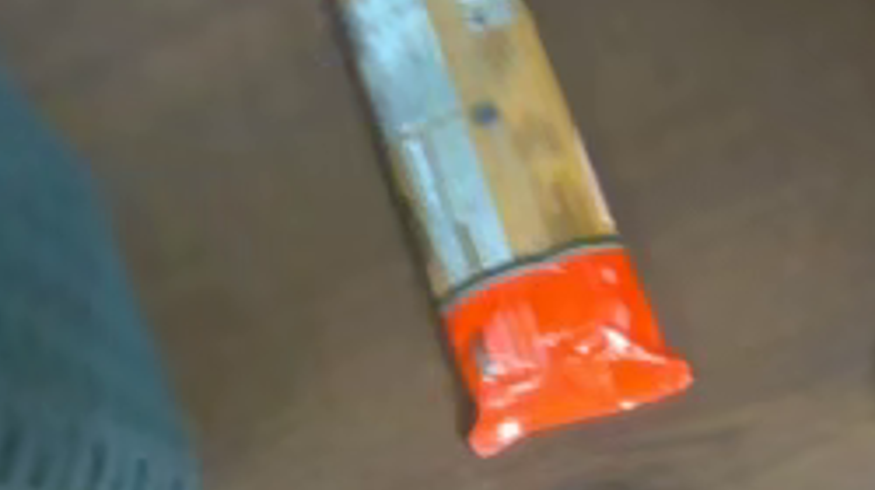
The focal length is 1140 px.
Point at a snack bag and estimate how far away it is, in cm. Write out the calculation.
Location: (565, 358)
Opposite edges: (394, 177), (566, 106)
Size in pixels = √((566 - 394)² + (177 - 106)²) = 186 px
Physical size ≈ 8.7 cm
Depth = focal length · physical size / size in pixels = 1140 · 8.7 / 186 = 53.3 cm
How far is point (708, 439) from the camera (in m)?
0.512
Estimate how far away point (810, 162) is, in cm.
53.6
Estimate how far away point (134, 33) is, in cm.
59.2
